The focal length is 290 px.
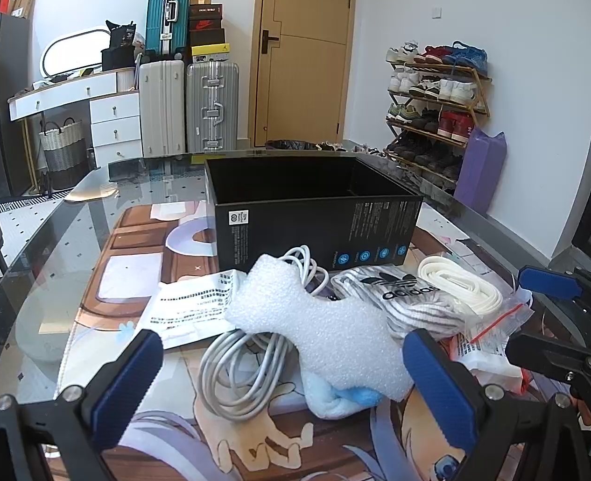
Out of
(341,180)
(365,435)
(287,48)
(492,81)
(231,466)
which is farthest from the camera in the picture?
(287,48)

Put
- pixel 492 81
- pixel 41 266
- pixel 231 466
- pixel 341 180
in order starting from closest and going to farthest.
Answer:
pixel 231 466
pixel 41 266
pixel 341 180
pixel 492 81

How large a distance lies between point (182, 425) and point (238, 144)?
2.49m

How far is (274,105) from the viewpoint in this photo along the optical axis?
2309 mm

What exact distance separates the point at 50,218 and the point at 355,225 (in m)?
0.41

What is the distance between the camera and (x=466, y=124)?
49.37 inches

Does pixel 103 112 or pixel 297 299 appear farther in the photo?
pixel 103 112

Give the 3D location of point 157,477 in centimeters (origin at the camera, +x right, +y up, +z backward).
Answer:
(-6.5, -11.5, -9.0)

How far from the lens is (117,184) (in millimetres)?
410

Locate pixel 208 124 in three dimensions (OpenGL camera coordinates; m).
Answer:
(-0.563, 0.766, -1.720)

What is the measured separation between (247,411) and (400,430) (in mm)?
87

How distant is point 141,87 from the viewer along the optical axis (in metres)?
1.42

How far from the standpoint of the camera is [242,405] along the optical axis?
0.13 metres

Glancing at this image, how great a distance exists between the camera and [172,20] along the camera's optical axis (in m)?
1.29

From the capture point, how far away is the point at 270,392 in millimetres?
139

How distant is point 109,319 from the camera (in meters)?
0.17

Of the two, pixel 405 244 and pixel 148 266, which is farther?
pixel 405 244

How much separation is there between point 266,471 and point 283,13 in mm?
2676

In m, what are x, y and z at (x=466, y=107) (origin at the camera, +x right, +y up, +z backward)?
(0.905, 0.699, -1.196)

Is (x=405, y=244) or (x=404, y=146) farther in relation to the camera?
(x=404, y=146)

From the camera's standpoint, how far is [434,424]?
130 millimetres

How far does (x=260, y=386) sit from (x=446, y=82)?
66.44 inches

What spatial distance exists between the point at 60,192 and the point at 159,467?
2.08 meters
